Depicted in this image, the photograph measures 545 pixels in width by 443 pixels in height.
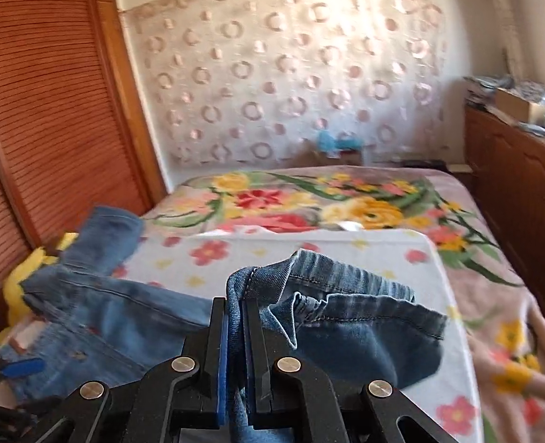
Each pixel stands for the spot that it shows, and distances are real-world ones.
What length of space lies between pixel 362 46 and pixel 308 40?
356 mm

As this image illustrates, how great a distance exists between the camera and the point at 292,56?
1822mm

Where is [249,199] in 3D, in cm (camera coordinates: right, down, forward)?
(-9.5, -9.1, 128.6)

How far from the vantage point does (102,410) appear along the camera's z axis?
55 mm

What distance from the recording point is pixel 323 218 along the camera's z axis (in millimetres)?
1060

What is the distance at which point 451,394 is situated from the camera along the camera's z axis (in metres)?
0.175

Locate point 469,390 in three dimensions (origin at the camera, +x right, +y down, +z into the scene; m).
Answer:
(0.159, 0.128, 0.173)

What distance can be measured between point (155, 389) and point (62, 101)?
1.311 m

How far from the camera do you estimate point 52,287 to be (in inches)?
12.44

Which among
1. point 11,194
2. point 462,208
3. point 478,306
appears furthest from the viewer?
point 462,208

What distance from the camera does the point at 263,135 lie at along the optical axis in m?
2.135

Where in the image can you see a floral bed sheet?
[332,250]

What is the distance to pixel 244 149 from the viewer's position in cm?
221.9

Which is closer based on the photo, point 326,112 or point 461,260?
point 461,260

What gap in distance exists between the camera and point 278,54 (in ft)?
6.018

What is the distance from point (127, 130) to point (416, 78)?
69.49 inches

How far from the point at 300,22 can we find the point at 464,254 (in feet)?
5.651

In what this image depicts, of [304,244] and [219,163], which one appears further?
[219,163]
